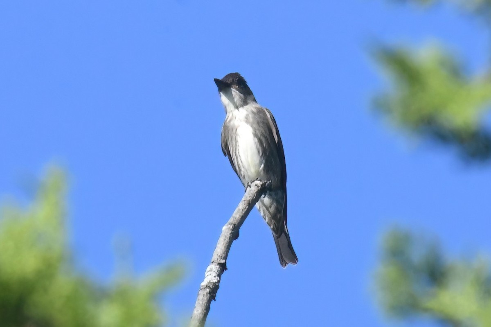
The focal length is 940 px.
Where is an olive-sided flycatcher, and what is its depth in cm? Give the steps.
Location: (257, 155)
Opposite edges: (229, 74), (292, 262)
Apparent size = sqrt((292 - 229)^2 + (262 - 74)^2) = 198 px
True size ≈ 17.3 cm
Depth = focal length * true size / apparent size = 940 * 17.3 / 198 = 82.1 cm
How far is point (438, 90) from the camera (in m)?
0.381
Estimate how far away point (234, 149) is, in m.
0.822
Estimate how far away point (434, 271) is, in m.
0.439
